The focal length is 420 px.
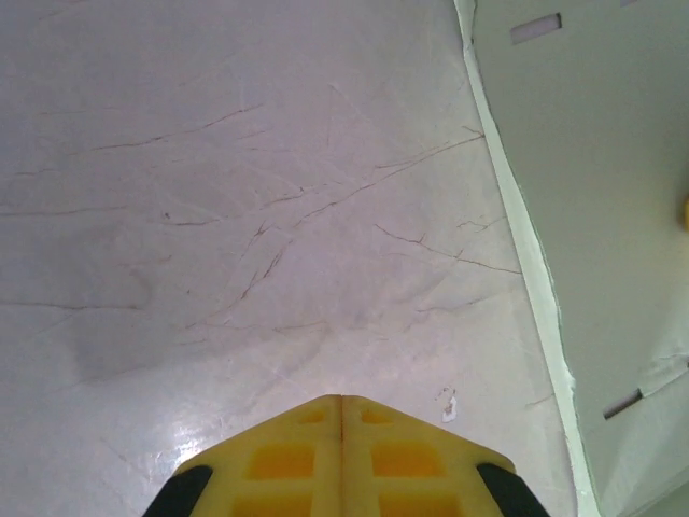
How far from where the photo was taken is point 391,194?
0.421 ft

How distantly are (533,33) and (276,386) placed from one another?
0.137m

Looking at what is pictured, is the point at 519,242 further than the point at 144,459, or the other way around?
the point at 519,242

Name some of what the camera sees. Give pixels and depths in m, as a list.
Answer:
- paper box [603,162]: 0.149 m

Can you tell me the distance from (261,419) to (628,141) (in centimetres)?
15.8

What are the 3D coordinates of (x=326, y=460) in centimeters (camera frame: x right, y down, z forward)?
(-0.2, 3.1, 6.5)

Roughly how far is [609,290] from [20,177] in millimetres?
190

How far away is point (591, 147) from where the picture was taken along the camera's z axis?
0.147m

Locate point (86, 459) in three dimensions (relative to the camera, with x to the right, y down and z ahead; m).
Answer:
(-0.069, 0.054, 0.114)

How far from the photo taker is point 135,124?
0.106 m

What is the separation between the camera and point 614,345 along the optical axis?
162 millimetres

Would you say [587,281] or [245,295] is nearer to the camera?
[245,295]

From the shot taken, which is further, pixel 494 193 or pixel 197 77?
pixel 494 193

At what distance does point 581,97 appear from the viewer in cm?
14.3

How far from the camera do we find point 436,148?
0.130 m

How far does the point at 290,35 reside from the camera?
4.48 inches

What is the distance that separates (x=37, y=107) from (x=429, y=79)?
104mm

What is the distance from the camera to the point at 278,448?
7.1 centimetres
